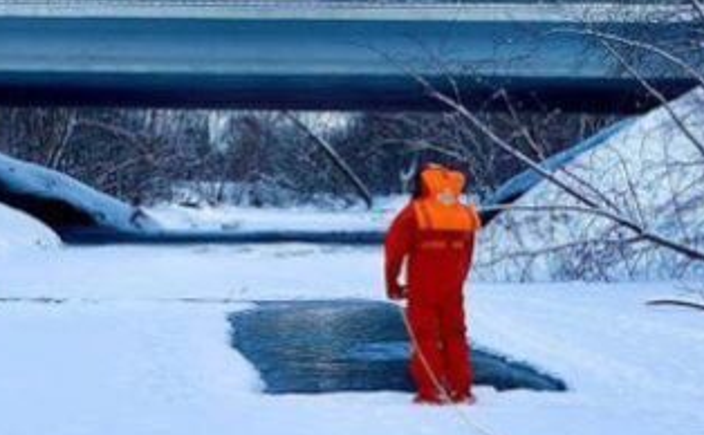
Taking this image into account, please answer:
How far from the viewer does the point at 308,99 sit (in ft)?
147

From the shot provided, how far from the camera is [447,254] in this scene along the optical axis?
9.93 metres

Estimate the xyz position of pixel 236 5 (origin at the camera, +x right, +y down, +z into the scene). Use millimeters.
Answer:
(-2581, -4735, 35429)

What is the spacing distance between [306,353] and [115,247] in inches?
832

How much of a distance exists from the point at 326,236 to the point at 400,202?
37003mm

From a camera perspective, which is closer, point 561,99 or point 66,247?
point 66,247

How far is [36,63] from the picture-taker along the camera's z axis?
36.4m

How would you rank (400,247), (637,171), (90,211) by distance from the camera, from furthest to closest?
(90,211), (637,171), (400,247)

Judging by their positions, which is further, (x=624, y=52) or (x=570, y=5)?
(x=570, y=5)

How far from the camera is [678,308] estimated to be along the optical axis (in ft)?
53.8

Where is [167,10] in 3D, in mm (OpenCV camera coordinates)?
(-4135, -4634, 35405)

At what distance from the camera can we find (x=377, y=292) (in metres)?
19.7

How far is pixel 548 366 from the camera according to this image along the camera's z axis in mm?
11829

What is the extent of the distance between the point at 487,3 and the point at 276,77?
17.5 feet

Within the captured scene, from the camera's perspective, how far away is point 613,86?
1395 inches

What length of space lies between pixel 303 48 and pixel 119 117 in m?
34.0

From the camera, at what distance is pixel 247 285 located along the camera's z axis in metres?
21.3

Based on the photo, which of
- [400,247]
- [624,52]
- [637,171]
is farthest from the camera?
[624,52]

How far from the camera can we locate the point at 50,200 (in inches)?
1715

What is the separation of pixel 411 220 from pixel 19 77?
95.7 feet

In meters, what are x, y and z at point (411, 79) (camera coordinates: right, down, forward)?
(1.35, -3.13, 36.13)

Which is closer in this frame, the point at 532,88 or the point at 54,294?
the point at 54,294

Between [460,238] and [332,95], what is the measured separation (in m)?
32.6
